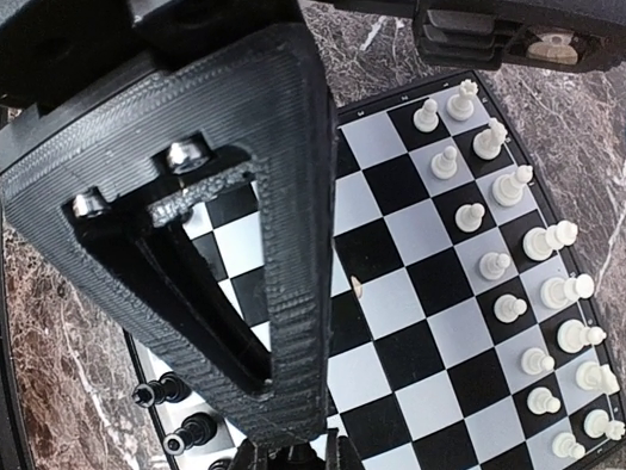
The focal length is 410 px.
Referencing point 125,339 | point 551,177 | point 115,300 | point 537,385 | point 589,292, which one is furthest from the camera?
point 551,177

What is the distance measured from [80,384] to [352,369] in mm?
189

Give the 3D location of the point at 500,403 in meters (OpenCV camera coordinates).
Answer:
(0.109, 0.096, 0.206)

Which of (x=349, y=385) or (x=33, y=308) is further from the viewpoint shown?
(x=33, y=308)

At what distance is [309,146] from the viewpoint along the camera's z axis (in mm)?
61

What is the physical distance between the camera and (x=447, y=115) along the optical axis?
24.8 centimetres

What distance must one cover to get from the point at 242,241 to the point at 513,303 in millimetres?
158

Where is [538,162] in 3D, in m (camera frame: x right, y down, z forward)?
(0.158, -0.051, 0.254)

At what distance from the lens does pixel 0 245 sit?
27.1cm

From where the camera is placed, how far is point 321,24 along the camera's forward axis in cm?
29.2

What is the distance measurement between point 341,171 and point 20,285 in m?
0.258

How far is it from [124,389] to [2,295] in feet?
0.451

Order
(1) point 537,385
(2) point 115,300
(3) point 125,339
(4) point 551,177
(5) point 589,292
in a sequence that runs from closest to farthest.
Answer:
(2) point 115,300 → (5) point 589,292 → (1) point 537,385 → (3) point 125,339 → (4) point 551,177

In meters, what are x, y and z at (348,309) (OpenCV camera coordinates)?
(0.020, 0.041, 0.225)

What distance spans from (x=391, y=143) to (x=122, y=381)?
233 millimetres

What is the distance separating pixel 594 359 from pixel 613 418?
1.75 inches

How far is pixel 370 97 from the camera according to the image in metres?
0.255

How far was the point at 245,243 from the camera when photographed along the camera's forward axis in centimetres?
23.8

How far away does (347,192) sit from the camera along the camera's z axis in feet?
0.791

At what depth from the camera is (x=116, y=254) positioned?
0.240 feet

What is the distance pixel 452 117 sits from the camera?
247 millimetres

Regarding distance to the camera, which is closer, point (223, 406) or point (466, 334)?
point (223, 406)

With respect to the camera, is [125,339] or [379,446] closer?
[379,446]
